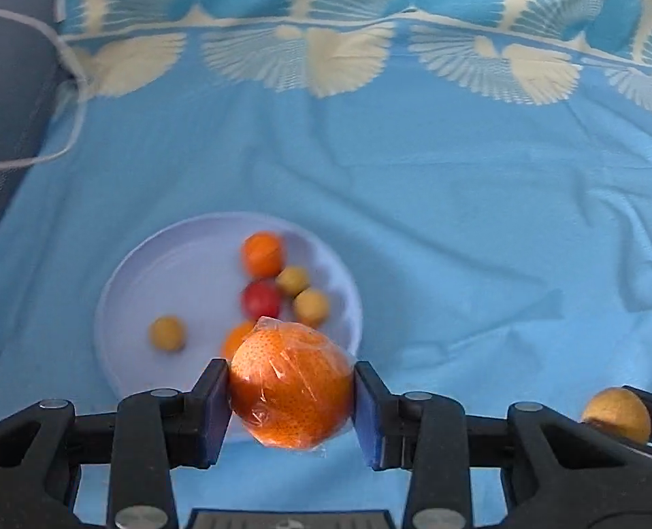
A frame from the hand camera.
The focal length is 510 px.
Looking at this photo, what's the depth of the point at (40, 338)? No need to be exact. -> 354 mm
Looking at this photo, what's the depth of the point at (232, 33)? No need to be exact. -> 617 mm
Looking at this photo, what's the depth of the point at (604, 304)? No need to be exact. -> 401 mm
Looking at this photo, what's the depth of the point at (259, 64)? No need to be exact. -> 578 mm
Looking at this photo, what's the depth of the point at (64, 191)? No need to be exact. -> 448 mm
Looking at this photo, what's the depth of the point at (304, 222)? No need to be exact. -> 443 mm
